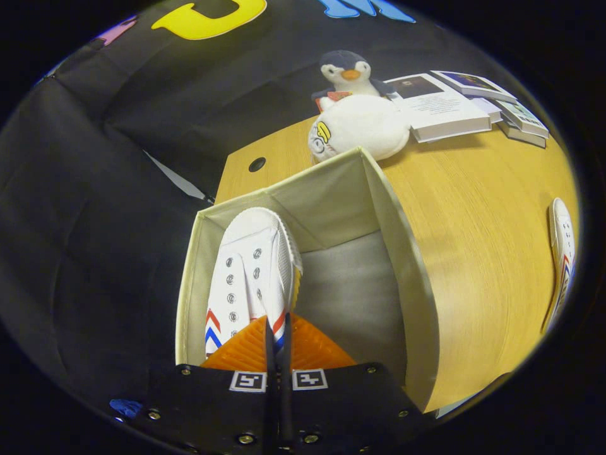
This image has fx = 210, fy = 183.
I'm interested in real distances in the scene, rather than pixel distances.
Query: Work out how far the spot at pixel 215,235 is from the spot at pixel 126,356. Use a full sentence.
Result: As the crow flies, the spot at pixel 215,235 to the spot at pixel 126,356 is 68.2cm.
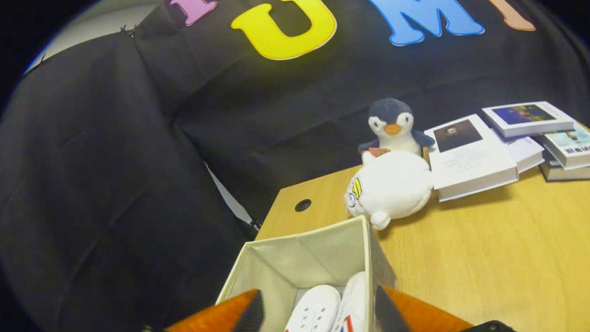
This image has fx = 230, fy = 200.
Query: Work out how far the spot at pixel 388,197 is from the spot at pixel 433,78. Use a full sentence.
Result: As the crow flies, the spot at pixel 388,197 to the spot at pixel 433,78 is 51.6cm.
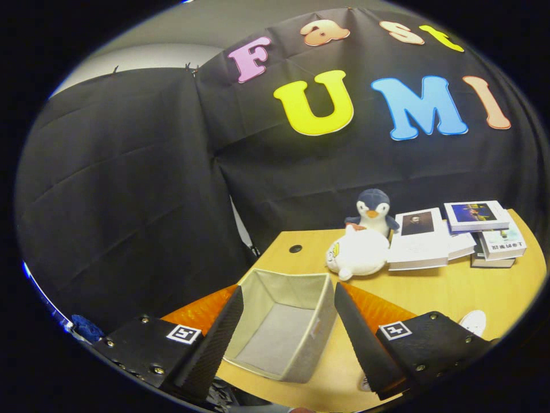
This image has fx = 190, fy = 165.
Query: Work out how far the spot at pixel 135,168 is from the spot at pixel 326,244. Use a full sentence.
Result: As the crow flies, the spot at pixel 135,168 to the spot at pixel 326,244 is 87.1cm.
